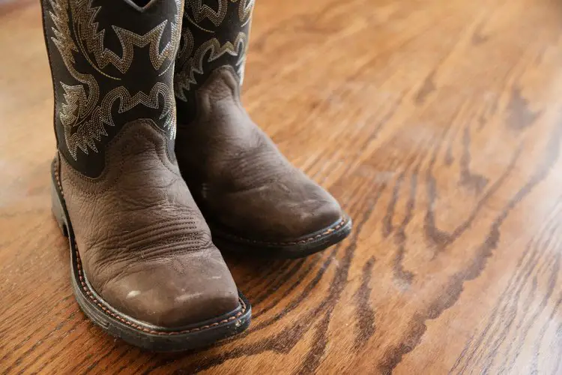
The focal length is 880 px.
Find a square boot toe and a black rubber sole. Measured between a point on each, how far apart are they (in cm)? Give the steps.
Square boot toe: at (174, 289), depth ~ 64.3 cm
Black rubber sole: at (131, 324), depth ~ 64.4 cm
Gap in the image plane ~ 4.0 cm
Depth gap = 64.4 - 64.3 = 0.1 cm
Distance = sqrt(gap in the image plane**2 + depth gap**2) = sqrt(4.0**2 + 0.1**2) = 4.0 cm
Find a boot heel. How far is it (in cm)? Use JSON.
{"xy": [58, 210], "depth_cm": 75.5}
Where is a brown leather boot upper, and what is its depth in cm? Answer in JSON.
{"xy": [146, 235], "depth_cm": 67.4}
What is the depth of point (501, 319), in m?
0.729
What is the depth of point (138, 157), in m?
0.677
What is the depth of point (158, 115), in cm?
67.3
